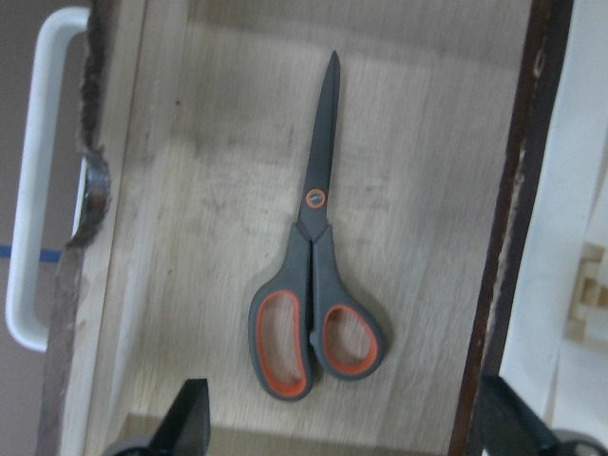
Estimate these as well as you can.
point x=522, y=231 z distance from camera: 7.0 inches
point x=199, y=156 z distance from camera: 9.9 inches
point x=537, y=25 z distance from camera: 7.1 inches
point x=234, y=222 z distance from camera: 10.2 inches
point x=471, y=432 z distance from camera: 7.7 inches
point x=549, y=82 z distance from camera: 6.8 inches
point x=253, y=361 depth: 10.2 inches
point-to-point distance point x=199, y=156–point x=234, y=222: 1.7 inches
